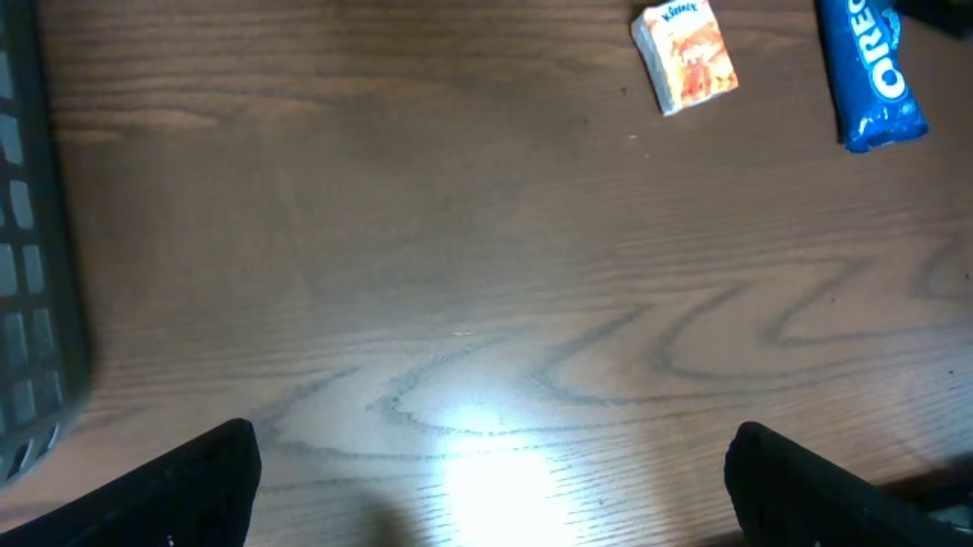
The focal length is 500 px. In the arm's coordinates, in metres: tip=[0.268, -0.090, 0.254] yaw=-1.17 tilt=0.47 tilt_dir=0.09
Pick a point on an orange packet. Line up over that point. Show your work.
Orange packet: at (677, 35)
Spot straight below the gripper: (433, 317)
Offset right in the image: about 0.166 m
Offset up in the image: about 0.199 m
Image right, in the arm's axes = (cos(yaw), sin(yaw)) = (cos(-1.17), sin(-1.17)) = (0.390, -0.921)
Image up, in the arm's axes = (-sin(yaw), cos(yaw)) = (0.921, 0.390)
Move = offset right * image right + offset up * image up = 0.166 * (0.390, -0.921) + 0.199 * (0.921, 0.390) = (0.248, -0.075) m
New position = tip + move = (0.268, -0.090) + (0.248, -0.075) = (0.516, -0.165) m
Length of the move = sqrt(0.248^2 + (-0.075)^2) = 0.259 m
Already lined up (within 0.02 m)? 0.259 >= 0.02, so no
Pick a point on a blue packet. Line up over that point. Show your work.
Blue packet: at (876, 105)
Spot straight below the gripper: (433, 317)
Offset right in the image: about 0.330 m
Offset up in the image: about 0.161 m
Image right, in the arm's axes = (cos(yaw), sin(yaw)) = (cos(-1.17), sin(-1.17)) = (0.390, -0.921)
Image up, in the arm's axes = (-sin(yaw), cos(yaw)) = (0.921, 0.390)
Move = offset right * image right + offset up * image up = 0.330 * (0.390, -0.921) + 0.161 * (0.921, 0.390) = (0.277, -0.241) m
New position = tip + move = (0.268, -0.090) + (0.277, -0.241) = (0.545, -0.331) m
Length of the move = sqrt(0.277^2 + (-0.241)^2) = 0.367 m
Already lined up (within 0.02 m)? 0.367 >= 0.02, so no
